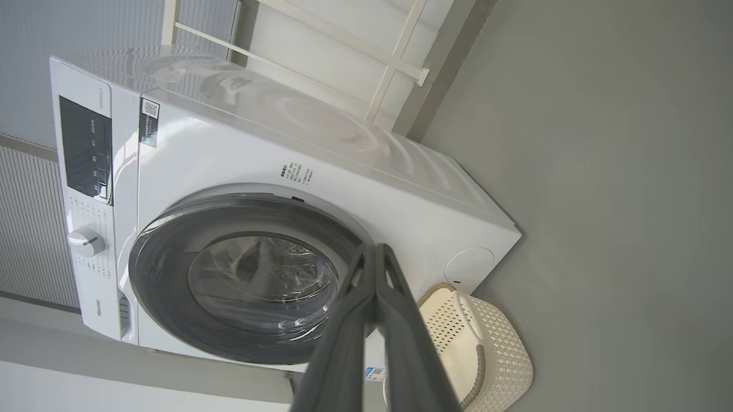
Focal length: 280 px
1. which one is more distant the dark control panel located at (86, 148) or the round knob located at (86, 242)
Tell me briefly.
My answer is the round knob.
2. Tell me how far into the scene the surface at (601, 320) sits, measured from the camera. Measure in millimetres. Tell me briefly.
Close to 381 mm.
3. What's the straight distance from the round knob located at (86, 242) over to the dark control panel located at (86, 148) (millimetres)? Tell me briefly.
About 169 mm apart.
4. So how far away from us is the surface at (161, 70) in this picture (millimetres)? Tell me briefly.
Depth: 448 mm.
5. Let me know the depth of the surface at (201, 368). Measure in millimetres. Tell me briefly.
That's 1599 mm.
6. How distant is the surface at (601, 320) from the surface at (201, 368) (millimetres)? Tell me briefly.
It comes to 1927 mm.
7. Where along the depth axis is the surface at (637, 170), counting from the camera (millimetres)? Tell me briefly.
Depth: 392 mm.
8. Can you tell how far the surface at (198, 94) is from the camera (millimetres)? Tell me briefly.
Roughly 431 mm.
